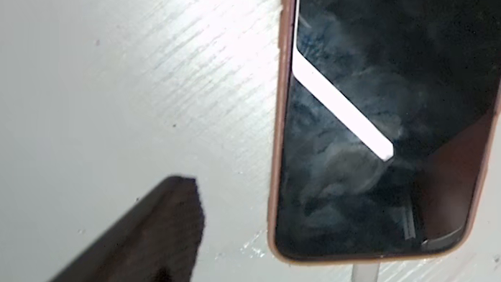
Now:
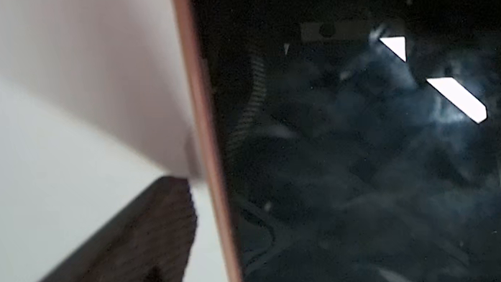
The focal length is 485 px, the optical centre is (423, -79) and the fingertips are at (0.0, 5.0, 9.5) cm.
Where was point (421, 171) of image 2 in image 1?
[409, 49]
